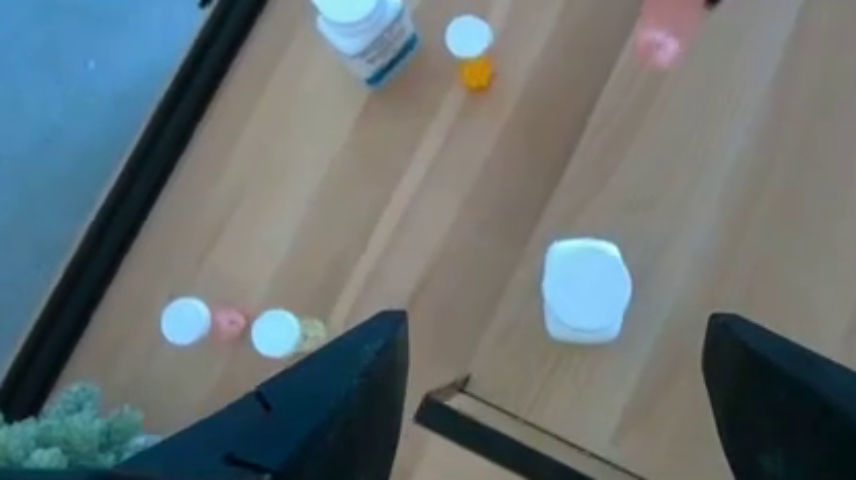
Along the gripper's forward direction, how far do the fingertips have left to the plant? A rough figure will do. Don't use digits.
one hundred seventy-five millimetres
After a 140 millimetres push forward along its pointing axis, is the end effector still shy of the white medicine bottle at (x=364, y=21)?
yes
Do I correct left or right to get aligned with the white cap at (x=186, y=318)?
left
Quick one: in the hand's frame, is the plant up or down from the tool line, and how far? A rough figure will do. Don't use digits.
down one hundred forty-nine millimetres
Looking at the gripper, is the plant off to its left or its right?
left
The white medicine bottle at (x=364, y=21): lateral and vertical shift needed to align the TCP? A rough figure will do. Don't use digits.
left eighty-eight millimetres, up forty-one millimetres
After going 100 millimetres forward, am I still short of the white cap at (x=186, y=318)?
yes
